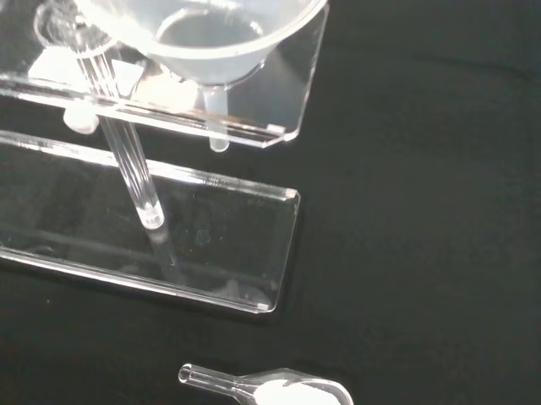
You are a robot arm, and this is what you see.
Input: Give me the range from the camera to the point at (213, 238).
Output: roughly 0.371 m
Input: Give me the range from the camera to the point at (90, 354).
Output: roughly 0.330 m
Input: Give me the range from the camera to the point at (189, 176).
Output: roughly 0.396 m
Input: Give me the range from the camera to the point at (159, 56).
Output: roughly 0.168 m
Input: Give me the range from the camera to the point at (325, 193).
Output: roughly 0.395 m
Input: Give me the range from the camera to the point at (197, 311).
Output: roughly 0.346 m
